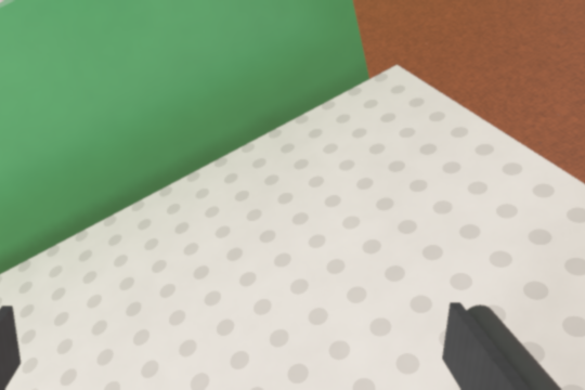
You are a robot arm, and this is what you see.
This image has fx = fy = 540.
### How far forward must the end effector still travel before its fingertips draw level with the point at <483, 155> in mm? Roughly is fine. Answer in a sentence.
Measured along the approach axis, the fingertips are short of the point at <483, 155> by 376 mm.

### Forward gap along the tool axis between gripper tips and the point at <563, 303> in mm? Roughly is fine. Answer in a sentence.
The axial distance from the jaws to the point at <563, 303> is 226 mm.

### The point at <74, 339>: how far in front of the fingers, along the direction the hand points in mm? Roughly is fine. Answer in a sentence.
Ignoring sideways offset, the point at <74, 339> is ahead of the fingertips along the gripper's pointing direction by 337 mm.

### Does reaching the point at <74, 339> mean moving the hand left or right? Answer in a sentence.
To bring the tool in line with the point at <74, 339>, nudge it left.

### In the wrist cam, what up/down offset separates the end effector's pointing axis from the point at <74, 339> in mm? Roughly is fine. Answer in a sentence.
In the wrist camera image, the vertical offset of the point at <74, 339> from the gripper's pointing line is 221 mm down.

